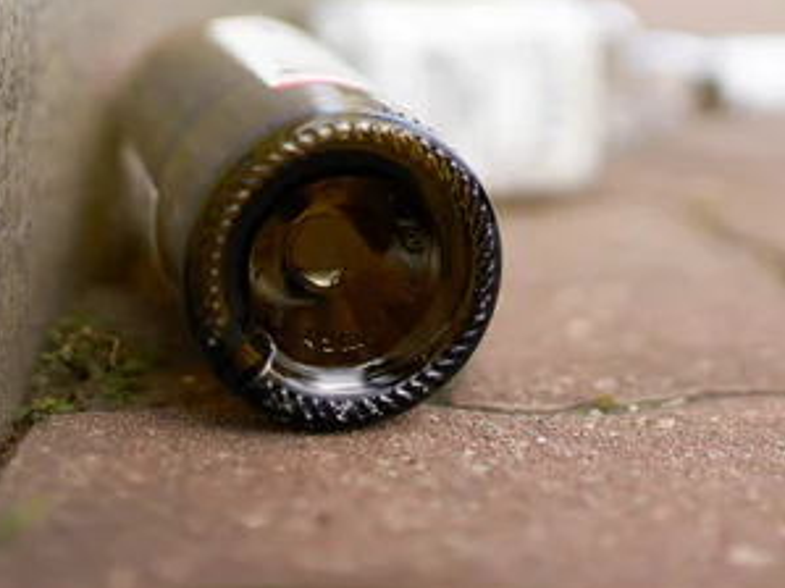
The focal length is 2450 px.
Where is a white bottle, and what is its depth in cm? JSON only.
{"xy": [552, 74], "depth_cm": 87.1}
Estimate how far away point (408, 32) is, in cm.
84.1
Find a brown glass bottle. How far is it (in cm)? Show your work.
Pixel: (308, 224)
Opposite edges: (166, 40), (434, 387)
Size in the image = sqrt((434 - 166)**2 + (387 - 40)**2) = 438 px
Real size ~ 10.9 cm
Depth = focal length * real size / size in the image = 2450 * 10.9 / 438 = 61.0 cm
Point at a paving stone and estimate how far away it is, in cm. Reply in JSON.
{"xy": [494, 518], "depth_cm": 56.1}
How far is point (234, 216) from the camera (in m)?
0.586
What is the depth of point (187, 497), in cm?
56.1
